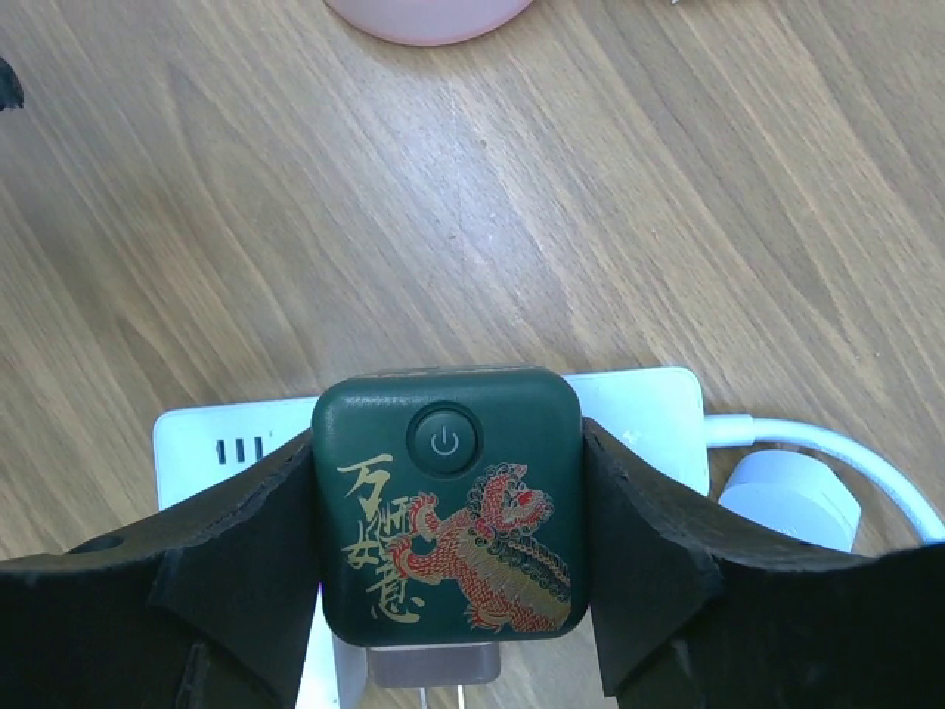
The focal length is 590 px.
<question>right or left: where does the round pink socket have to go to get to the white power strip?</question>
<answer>Right</answer>
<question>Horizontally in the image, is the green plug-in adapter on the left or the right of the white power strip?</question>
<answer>Left</answer>
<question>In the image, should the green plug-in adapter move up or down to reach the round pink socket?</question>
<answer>Up</answer>
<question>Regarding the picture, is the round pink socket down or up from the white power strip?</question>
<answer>Up</answer>
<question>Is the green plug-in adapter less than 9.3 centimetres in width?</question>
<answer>Yes</answer>
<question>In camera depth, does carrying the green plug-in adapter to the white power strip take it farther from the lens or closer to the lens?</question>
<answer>Farther</answer>
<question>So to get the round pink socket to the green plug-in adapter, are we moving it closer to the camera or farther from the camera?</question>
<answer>Closer</answer>
